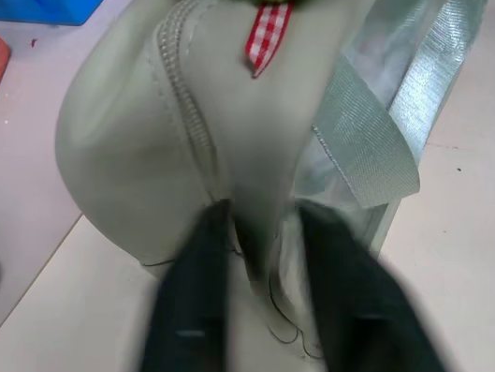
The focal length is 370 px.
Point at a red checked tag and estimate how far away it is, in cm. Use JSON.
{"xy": [270, 22], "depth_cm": 8.2}
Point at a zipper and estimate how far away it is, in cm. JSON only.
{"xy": [202, 146], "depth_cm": 9.9}
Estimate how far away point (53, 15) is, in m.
0.407
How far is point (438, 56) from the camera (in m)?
0.174
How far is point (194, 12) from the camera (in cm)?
8.7
